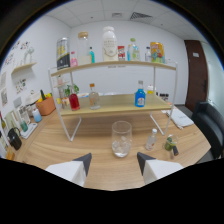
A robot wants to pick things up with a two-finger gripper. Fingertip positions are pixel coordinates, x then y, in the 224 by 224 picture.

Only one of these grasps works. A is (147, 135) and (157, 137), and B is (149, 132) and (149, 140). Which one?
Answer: A

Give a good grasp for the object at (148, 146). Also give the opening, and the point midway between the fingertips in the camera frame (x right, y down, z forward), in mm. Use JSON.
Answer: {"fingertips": [[147, 136], [157, 136]], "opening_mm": 44, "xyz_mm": [154, 92, 299]}

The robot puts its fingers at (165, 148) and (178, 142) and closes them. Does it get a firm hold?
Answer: Yes

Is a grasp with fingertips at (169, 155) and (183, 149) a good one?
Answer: No

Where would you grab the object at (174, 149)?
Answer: [[163, 146], [179, 144]]

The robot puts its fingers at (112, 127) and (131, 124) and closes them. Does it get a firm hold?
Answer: No

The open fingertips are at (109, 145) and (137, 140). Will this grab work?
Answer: No

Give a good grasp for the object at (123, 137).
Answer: [[109, 134], [134, 133]]

